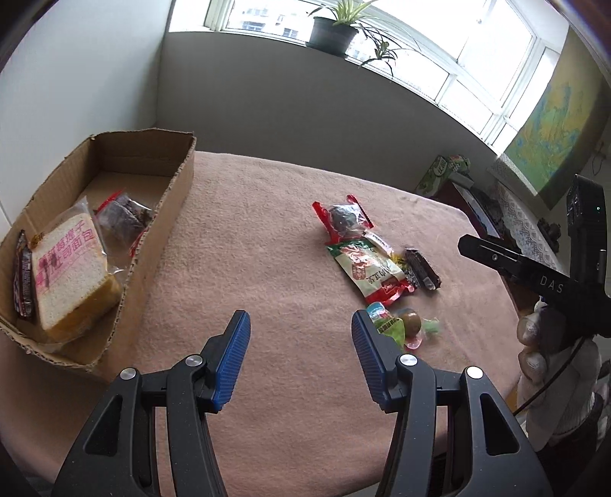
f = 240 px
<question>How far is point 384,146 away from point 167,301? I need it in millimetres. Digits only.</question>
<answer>889</answer>
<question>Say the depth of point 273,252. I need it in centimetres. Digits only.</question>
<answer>23.9</answer>
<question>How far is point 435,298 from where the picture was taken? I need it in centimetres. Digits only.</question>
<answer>27.1</answer>
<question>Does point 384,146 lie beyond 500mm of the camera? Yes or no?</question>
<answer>Yes.</answer>
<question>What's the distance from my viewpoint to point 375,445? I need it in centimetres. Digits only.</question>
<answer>14.0</answer>
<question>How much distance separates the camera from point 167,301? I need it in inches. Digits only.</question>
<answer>6.7</answer>
